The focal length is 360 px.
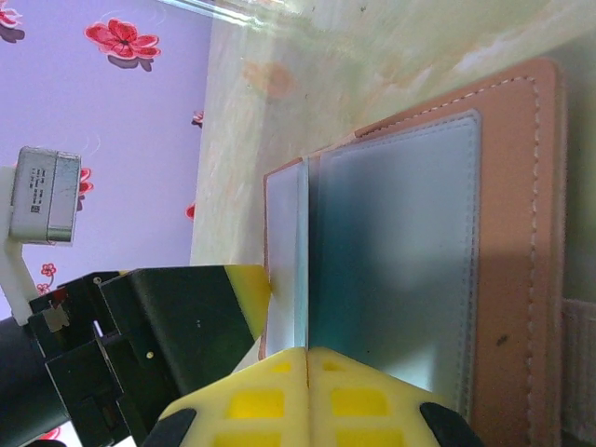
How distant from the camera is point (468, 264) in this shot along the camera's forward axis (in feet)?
0.245

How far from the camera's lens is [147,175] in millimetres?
631

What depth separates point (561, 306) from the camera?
0.197ft

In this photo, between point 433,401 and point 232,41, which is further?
point 232,41

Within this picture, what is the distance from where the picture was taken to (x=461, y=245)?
0.251ft

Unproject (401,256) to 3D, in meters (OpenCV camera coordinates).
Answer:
(0.026, 0.008, 0.094)

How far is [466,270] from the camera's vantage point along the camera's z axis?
2.96 inches

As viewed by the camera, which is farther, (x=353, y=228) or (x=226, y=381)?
(x=353, y=228)

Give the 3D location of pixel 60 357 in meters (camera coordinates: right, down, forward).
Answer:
(-0.091, 0.051, 0.136)

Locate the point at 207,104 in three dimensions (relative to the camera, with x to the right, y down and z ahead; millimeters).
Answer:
(-146, -187, 566)

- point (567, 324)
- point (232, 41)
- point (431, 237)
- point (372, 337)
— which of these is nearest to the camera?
point (567, 324)

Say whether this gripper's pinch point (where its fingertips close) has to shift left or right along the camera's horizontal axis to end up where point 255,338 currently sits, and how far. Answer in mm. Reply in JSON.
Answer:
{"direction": "left", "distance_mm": 22}

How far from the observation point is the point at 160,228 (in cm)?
62.9

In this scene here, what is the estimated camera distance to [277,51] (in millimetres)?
241

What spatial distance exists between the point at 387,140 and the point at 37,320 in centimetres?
14.6

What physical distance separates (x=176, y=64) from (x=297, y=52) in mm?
560

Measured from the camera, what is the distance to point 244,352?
0.508 ft

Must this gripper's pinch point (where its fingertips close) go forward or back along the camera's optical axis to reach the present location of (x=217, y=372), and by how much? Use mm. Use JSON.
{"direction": "forward", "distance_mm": 52}

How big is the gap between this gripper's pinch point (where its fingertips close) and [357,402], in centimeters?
2.4

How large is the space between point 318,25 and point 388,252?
13.5 cm

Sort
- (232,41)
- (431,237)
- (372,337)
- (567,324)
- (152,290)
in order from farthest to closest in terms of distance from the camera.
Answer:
(232,41)
(152,290)
(372,337)
(431,237)
(567,324)

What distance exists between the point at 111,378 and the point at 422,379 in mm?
122

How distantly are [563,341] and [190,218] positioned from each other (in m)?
0.640

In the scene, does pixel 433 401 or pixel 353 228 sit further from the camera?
pixel 353 228

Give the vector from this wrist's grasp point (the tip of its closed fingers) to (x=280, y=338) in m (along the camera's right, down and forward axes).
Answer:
(-0.011, 0.016, 0.074)

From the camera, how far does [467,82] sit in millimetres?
88

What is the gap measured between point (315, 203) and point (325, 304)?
0.125ft
